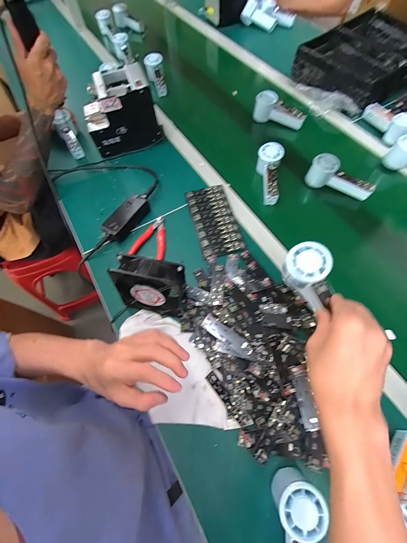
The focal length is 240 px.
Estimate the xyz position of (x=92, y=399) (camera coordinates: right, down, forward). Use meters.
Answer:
(-0.225, 0.259, 0.479)

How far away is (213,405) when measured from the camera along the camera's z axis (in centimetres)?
38.6

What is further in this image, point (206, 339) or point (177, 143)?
point (177, 143)

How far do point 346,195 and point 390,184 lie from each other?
0.182 meters

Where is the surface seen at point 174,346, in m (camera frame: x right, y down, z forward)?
(-0.037, 0.096, 0.303)

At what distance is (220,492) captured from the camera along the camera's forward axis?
35.9cm

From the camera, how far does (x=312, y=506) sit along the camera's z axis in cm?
28.7

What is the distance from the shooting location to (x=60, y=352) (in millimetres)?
342

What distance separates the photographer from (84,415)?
0.409m

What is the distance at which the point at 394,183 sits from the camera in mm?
654

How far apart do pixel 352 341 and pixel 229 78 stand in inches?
58.11

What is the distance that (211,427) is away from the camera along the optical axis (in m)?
0.378

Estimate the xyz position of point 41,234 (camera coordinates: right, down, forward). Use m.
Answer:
(-0.575, -0.130, 0.839)

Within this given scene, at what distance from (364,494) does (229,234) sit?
1.456 ft

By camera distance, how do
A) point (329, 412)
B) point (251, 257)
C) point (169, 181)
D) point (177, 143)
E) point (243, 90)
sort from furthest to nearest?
point (243, 90) → point (177, 143) → point (169, 181) → point (251, 257) → point (329, 412)

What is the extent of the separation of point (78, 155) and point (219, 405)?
2.445ft

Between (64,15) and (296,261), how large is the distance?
2023 millimetres

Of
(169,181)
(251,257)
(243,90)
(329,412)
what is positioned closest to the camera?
(329,412)

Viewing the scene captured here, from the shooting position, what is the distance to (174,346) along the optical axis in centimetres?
30.3

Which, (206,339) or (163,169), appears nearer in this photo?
(206,339)

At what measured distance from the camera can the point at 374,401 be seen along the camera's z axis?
22.0cm

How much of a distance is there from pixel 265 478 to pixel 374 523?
0.681ft

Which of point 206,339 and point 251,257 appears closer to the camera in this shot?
point 206,339
